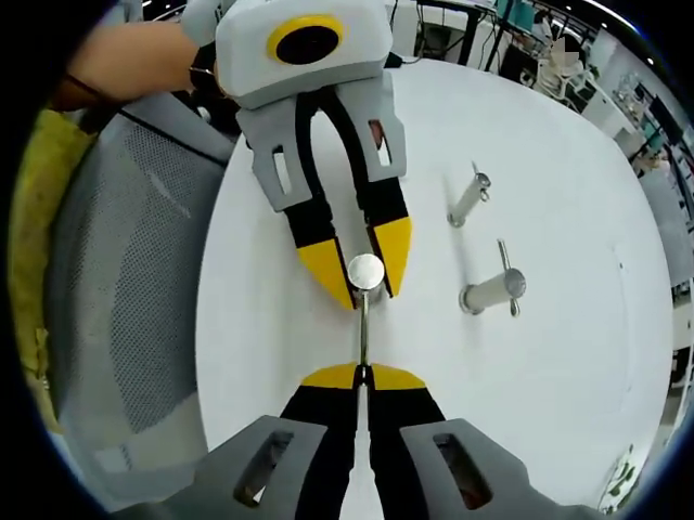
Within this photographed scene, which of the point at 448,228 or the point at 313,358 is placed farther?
the point at 448,228

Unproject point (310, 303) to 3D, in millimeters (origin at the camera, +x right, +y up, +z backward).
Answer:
(-37, -31, -176)

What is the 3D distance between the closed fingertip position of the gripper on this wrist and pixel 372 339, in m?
0.042

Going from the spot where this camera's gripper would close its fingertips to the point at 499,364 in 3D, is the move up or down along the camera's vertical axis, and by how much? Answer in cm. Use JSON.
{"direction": "down", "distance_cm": 2.4}

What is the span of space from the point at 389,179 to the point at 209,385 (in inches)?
8.43

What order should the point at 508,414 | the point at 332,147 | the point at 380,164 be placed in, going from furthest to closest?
the point at 332,147
the point at 508,414
the point at 380,164

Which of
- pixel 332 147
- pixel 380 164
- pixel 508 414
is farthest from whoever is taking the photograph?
pixel 332 147

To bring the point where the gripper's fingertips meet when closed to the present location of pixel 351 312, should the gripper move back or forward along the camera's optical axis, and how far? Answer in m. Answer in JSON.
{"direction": "forward", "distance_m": 0.048}

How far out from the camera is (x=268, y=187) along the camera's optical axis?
4.14 inches

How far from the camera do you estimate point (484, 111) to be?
263 millimetres

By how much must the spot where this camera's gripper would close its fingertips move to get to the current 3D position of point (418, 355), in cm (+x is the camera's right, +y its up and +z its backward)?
(4.2, -0.8, -3.6)

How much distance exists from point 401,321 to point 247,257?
142 mm

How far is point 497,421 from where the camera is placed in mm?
138

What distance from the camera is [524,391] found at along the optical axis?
14.5 centimetres

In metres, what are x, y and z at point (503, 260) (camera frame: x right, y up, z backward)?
(0.092, 0.002, -0.125)

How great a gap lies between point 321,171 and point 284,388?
0.201 meters

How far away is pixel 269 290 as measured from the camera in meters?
0.179

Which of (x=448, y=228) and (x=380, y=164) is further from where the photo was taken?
(x=448, y=228)

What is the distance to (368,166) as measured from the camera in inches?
4.28

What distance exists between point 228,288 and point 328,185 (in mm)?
133

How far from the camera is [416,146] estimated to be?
0.228 metres

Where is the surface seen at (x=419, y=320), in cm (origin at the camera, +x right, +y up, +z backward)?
(4.7, -4.4, -17.1)

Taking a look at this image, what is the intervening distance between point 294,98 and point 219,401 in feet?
0.750

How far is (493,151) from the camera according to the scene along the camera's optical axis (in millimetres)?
232

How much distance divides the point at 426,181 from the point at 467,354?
16.5cm

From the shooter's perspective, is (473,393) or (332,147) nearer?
(473,393)

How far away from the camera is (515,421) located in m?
0.135
